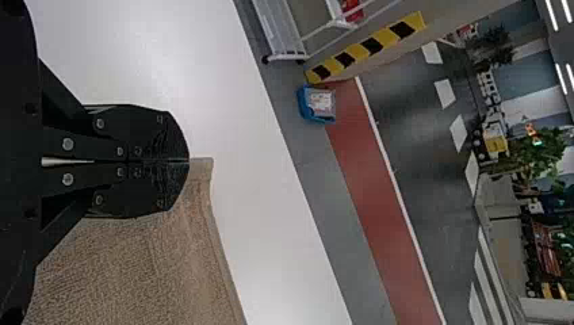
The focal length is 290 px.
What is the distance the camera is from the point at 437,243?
3.462 meters

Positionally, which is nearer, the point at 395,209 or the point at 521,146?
the point at 395,209

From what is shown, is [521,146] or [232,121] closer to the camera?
[232,121]

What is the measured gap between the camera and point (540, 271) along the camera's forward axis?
789.4 cm

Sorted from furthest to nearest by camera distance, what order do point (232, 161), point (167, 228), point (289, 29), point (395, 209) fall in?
point (395, 209), point (289, 29), point (232, 161), point (167, 228)

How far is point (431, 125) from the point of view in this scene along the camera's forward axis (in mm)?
4701

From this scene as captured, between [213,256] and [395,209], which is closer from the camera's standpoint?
[213,256]

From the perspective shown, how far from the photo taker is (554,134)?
7521 mm

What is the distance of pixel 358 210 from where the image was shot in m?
2.170

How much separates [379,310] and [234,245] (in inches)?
82.60

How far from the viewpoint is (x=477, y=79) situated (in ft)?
40.584

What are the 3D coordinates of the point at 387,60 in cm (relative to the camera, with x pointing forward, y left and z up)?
(232.5, -80.1, 80.4)

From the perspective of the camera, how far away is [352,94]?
103.73 inches

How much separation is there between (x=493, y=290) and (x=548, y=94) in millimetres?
10777

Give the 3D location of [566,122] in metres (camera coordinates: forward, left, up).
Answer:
(11.451, -11.010, 1.525)

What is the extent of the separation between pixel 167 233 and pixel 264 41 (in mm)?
1750

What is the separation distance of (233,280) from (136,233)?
11.3 cm

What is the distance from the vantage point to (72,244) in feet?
0.708

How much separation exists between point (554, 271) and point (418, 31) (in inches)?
375.09

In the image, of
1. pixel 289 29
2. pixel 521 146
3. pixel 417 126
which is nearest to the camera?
pixel 289 29

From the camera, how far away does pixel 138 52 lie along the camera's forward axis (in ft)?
0.949

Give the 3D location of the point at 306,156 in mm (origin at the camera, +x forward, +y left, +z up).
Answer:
(1842, -122, 30)

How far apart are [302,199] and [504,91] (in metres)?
15.385
